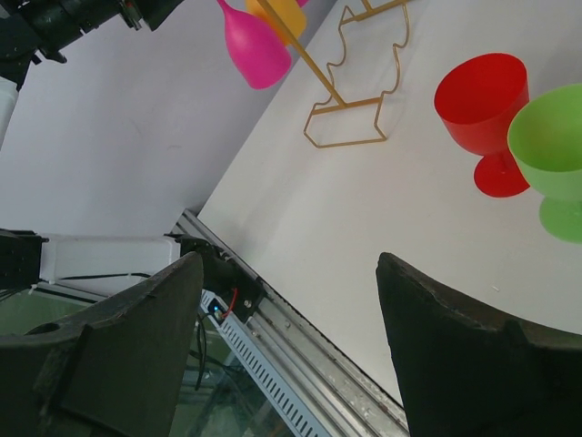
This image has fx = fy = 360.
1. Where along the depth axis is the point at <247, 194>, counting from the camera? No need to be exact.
79 cm
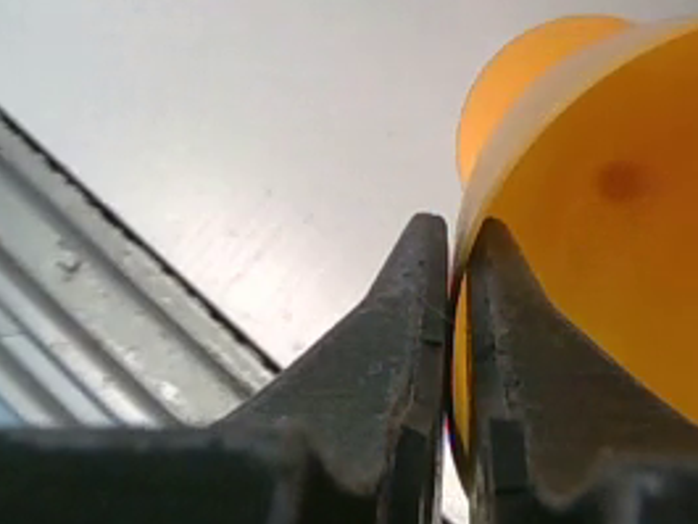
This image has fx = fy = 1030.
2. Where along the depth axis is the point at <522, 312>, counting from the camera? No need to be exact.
10 cm
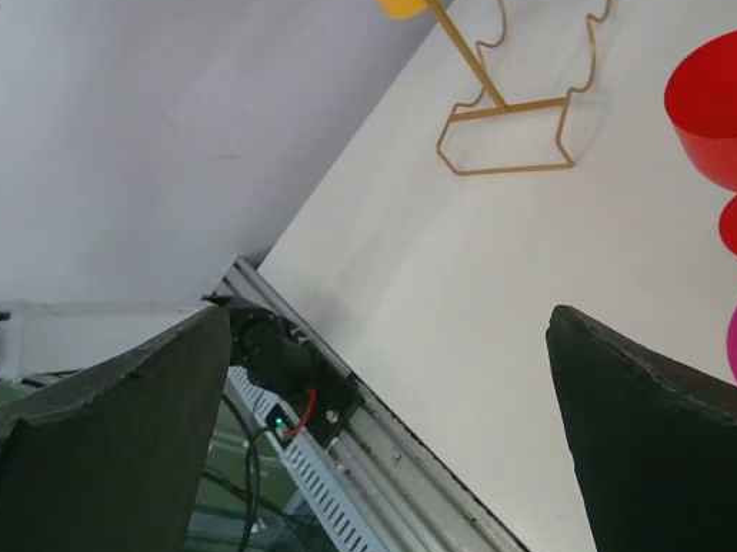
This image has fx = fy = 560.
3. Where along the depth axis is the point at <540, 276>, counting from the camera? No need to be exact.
54 cm
